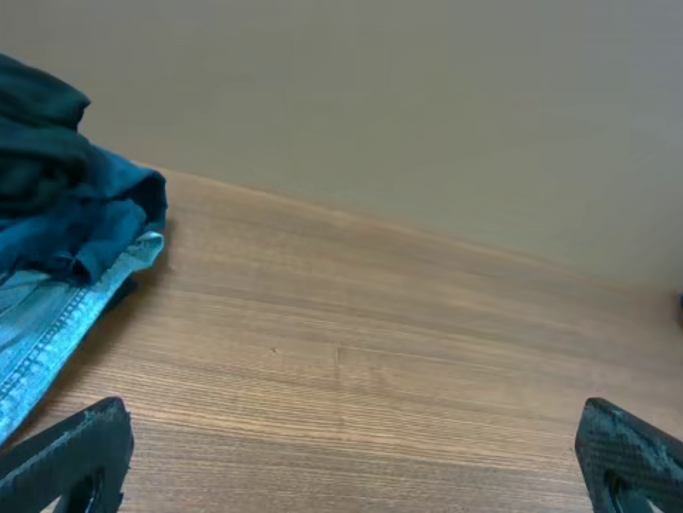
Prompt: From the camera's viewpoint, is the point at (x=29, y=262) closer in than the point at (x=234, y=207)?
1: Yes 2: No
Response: 1

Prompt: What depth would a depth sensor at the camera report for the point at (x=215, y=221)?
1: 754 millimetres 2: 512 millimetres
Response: 2

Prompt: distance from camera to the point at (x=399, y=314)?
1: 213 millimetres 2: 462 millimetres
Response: 2

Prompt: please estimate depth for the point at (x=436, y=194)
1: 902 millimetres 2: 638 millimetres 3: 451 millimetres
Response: 2

